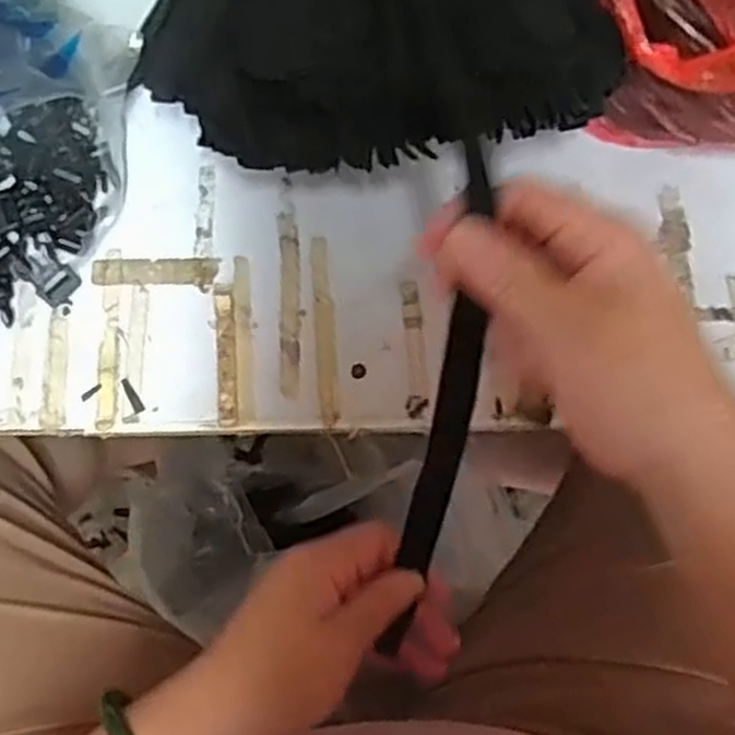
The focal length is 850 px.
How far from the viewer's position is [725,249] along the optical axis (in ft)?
1.540

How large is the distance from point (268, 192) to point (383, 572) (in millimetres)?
207

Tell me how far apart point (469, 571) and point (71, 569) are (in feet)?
1.172

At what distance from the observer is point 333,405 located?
441 mm

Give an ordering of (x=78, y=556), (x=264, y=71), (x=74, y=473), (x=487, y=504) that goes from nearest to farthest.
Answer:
(x=264, y=71)
(x=78, y=556)
(x=74, y=473)
(x=487, y=504)

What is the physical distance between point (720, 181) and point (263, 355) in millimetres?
263

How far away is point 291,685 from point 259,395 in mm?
139

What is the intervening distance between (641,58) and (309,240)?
185 mm

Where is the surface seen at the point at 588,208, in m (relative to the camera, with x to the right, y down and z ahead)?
(0.079, -0.058, 0.311)

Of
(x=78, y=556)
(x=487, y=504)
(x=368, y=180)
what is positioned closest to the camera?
(x=368, y=180)

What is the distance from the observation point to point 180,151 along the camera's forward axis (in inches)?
18.02

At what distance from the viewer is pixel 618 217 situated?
0.308 m

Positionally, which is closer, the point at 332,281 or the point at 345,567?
the point at 345,567

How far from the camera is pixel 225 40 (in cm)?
37.4

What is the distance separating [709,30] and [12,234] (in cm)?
35.5

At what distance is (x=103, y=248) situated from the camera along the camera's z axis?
0.442 m

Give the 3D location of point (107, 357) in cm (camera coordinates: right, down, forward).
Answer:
(-13.8, -0.5, 43.6)

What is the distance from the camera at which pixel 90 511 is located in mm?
1138

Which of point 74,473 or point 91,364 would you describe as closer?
point 91,364

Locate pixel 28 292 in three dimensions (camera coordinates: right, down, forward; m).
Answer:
(-0.181, -0.040, 0.433)

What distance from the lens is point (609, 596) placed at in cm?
56.4

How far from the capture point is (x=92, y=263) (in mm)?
441

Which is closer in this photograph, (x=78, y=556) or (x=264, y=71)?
(x=264, y=71)
